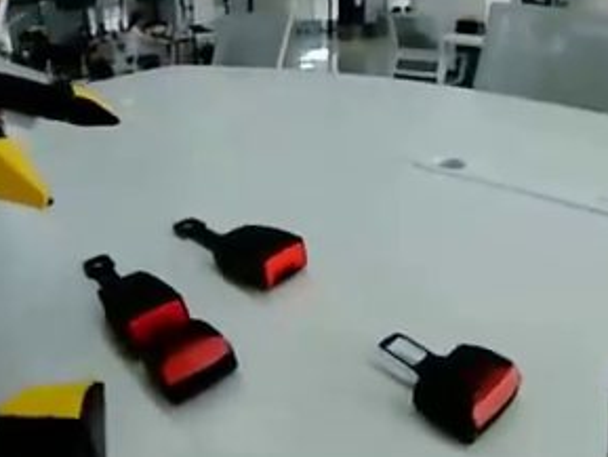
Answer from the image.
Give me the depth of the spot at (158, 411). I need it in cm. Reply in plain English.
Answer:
The spot at (158, 411) sits 24.1 centimetres from the camera.
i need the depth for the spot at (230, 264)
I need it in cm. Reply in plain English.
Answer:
Relative to the camera, the spot at (230, 264) sits at a depth of 36.2 centimetres.
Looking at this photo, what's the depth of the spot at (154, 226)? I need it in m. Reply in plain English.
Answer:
The spot at (154, 226) is at a depth of 0.456 metres.
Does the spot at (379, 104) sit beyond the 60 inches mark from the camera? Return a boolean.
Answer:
false
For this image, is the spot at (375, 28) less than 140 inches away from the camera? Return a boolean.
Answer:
false
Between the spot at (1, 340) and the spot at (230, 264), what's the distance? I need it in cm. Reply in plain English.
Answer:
The distance from the spot at (1, 340) to the spot at (230, 264) is 20.7 centimetres.
